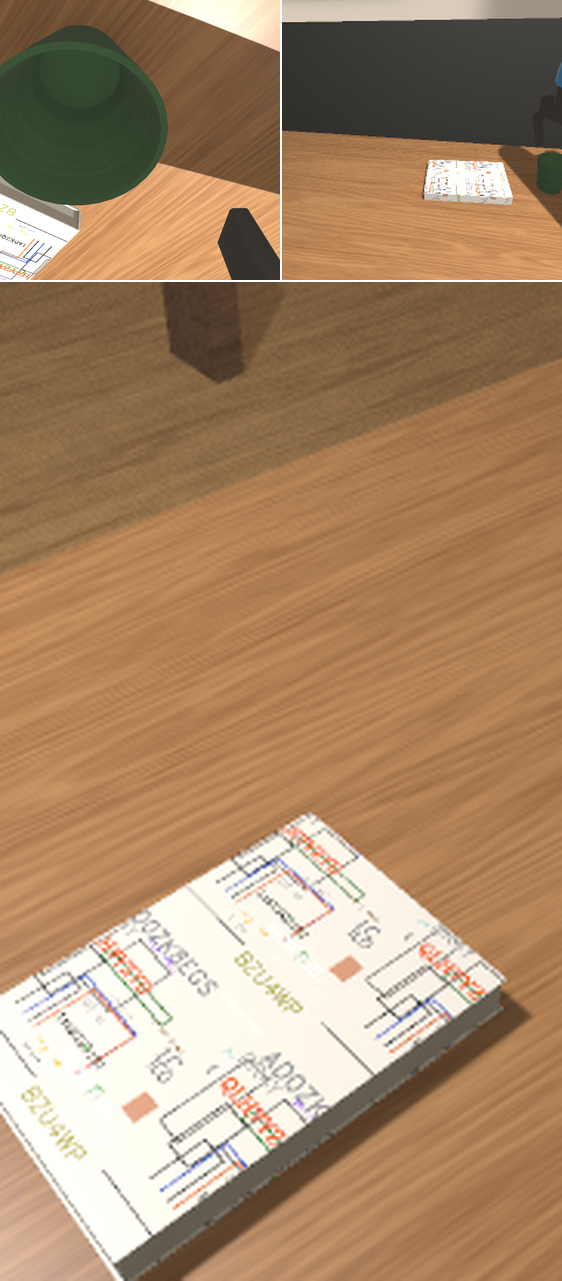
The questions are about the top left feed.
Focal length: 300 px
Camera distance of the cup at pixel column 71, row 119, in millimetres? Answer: 202
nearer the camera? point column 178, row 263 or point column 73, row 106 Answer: point column 73, row 106
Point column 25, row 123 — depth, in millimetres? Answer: 168
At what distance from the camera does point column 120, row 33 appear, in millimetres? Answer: 193
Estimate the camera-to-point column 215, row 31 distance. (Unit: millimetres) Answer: 200
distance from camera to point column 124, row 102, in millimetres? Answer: 189
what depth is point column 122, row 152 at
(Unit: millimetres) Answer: 169
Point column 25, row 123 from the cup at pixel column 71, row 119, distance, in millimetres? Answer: 39
